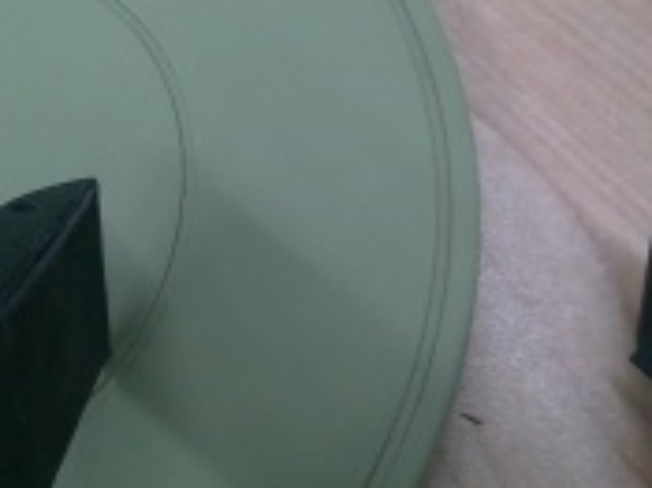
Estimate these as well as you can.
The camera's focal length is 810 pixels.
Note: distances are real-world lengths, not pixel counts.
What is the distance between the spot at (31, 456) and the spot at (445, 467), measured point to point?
2.3 inches
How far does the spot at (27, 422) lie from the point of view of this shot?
2.8 inches
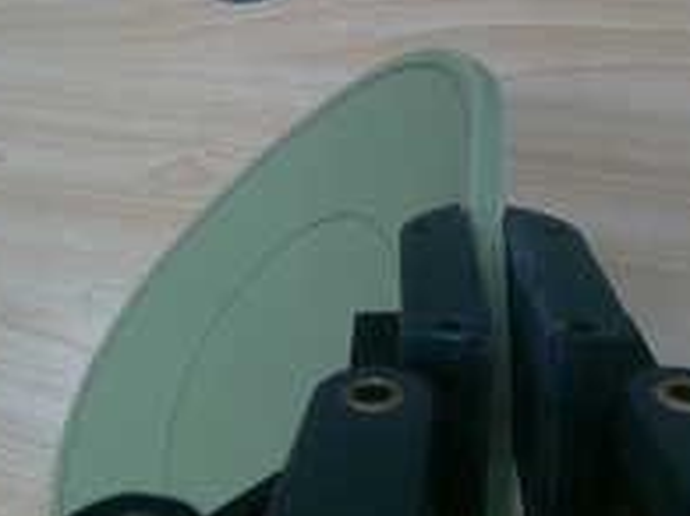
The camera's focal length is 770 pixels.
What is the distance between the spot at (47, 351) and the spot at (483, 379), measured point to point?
7.3 inches
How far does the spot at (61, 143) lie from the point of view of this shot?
10.8 inches
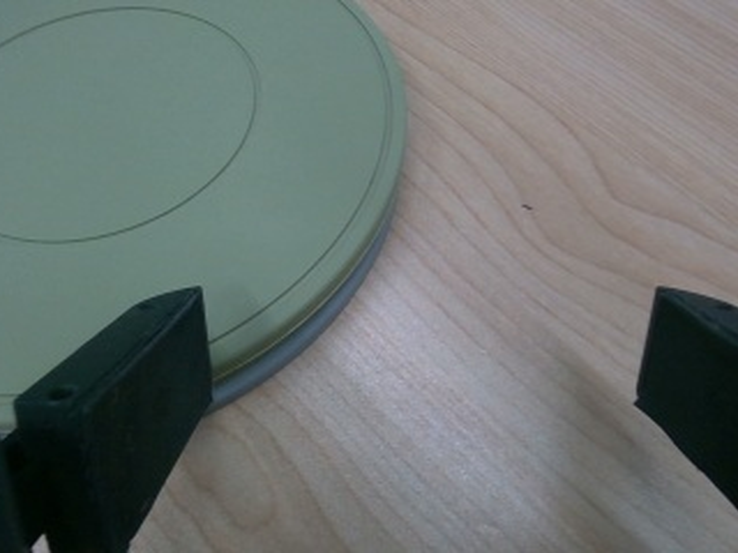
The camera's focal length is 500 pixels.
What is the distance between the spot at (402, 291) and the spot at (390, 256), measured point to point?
0.4 inches
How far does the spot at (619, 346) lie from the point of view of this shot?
4.6 inches
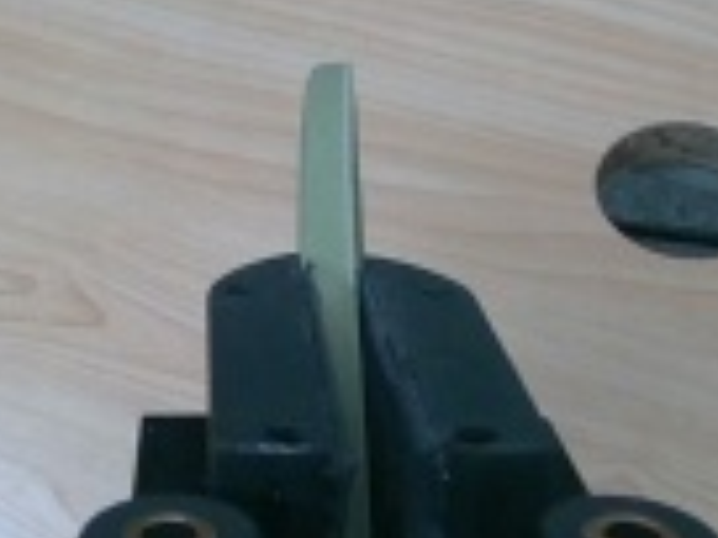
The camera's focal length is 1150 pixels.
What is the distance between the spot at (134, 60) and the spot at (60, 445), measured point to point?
5.6 inches
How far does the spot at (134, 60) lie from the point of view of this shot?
15.0 inches
